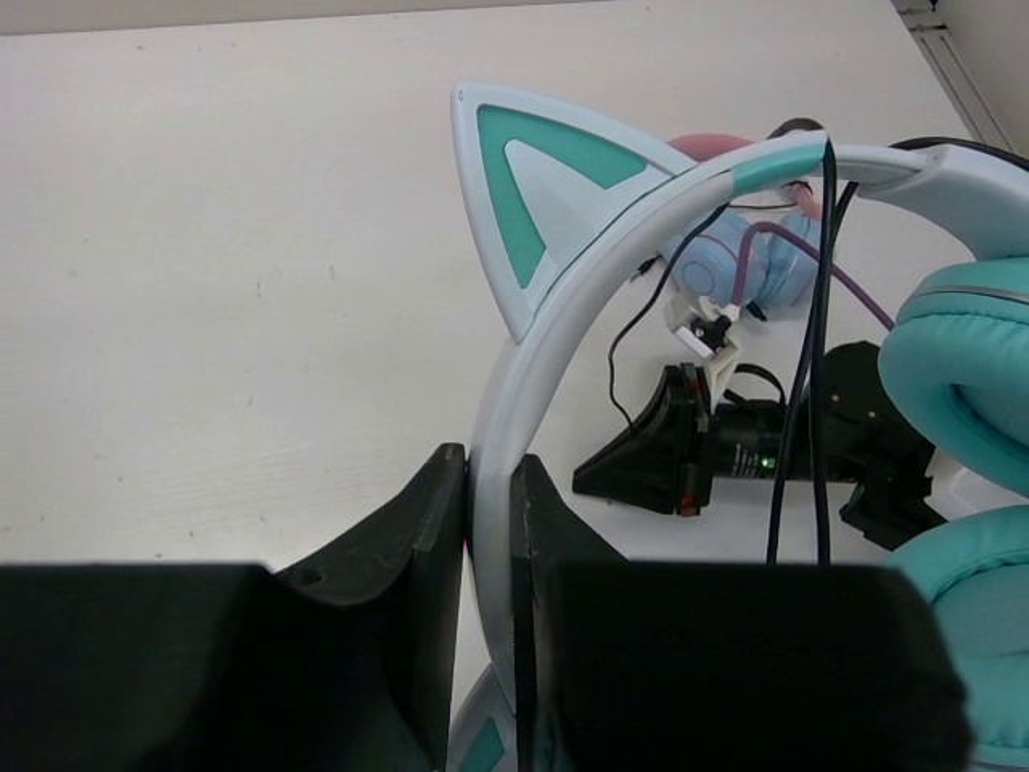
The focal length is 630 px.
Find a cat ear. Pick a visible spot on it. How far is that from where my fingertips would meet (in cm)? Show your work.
Where the fingertips would meet: pixel (488, 462), depth: about 14.9 cm
Cat ear: pixel (549, 169), depth: about 12.0 cm
Ahead = object depth - fingertip depth = 12.0 - 14.9 = -2.9 cm
Right of the fingertips: about 1.3 cm
Down from the fingertips: about -5.9 cm
Distance = sqrt(ahead^2 + right^2 + down^2) = sqrt((-2.9)^2 + 1.3^2 + (-5.9)^2) = 6.7 cm
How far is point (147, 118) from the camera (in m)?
0.597
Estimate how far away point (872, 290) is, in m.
0.622
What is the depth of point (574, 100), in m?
0.665
